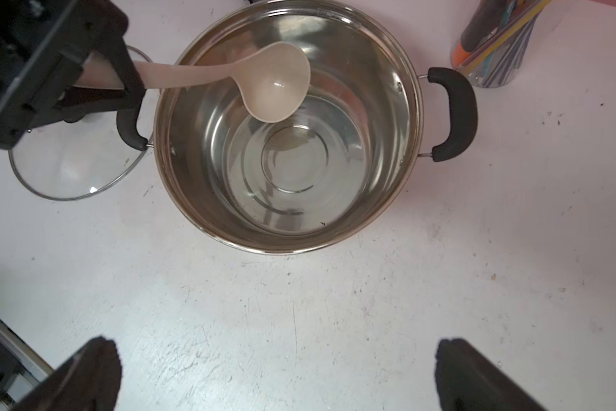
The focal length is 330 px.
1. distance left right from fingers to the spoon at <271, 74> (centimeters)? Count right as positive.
-1.8
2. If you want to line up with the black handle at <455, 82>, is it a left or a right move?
right
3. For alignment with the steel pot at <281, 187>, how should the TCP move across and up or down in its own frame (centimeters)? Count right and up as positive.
(-0.6, -12.3)
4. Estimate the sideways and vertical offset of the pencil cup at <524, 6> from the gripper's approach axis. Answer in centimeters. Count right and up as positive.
(23.2, 7.7)
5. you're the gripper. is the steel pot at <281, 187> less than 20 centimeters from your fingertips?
No.
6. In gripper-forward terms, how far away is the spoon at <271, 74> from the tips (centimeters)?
34.4
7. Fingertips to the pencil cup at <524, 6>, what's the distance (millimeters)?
381
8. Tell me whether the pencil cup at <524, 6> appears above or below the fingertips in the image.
Above.
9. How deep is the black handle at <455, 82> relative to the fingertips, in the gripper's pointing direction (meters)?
0.240
